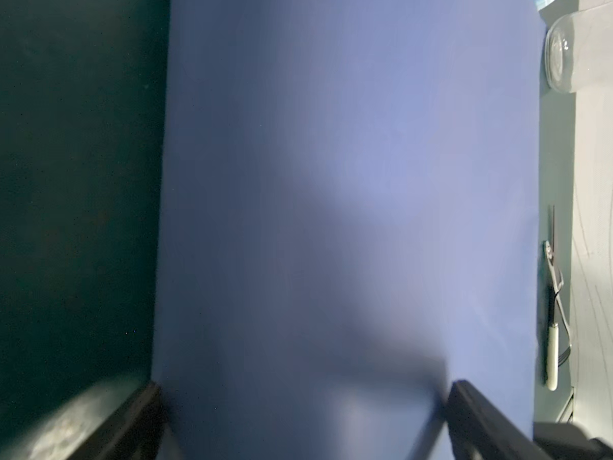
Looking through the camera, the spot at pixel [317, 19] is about 68 millimetres away.
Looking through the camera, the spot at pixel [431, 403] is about 92 millimetres away.
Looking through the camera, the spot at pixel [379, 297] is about 82 millimetres away.
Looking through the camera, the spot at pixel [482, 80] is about 100 millimetres away.
